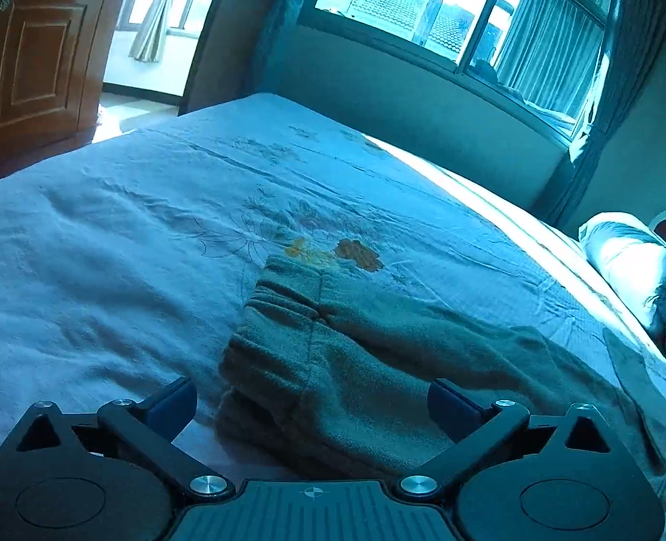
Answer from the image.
How far away from the viewer does point (498,189) sit?
(A) 1.7 m
(B) 2.7 m
=> (A) 1.7 m
How far away from the viewer does point (437,133) sit?
(A) 1.6 m
(B) 1.0 m
=> (A) 1.6 m
How far away from the viewer does point (146,34) sit?
(A) 2.5 m
(B) 1.7 m
=> (A) 2.5 m
How far away from the viewer does point (558,227) sit?
(A) 2.4 m
(B) 1.7 m
(C) 0.8 m
(D) 1.2 m
=> (B) 1.7 m
How far away from the viewer does point (469,75) sit?
(A) 2.6 m
(B) 1.5 m
(C) 4.3 m
=> (B) 1.5 m
How far away from the viewer does point (187,235) sit?
(A) 0.3 m
(B) 0.6 m
=> (A) 0.3 m
